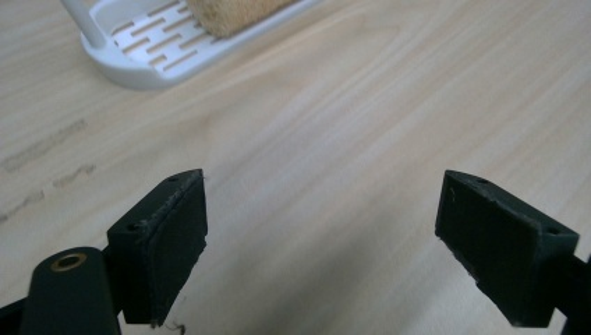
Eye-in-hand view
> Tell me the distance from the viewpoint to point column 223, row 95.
about 0.163 m
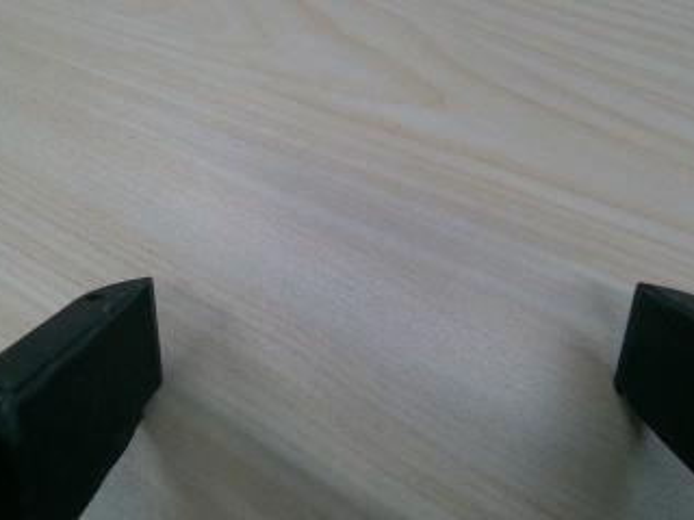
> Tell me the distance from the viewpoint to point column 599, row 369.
about 0.099 m
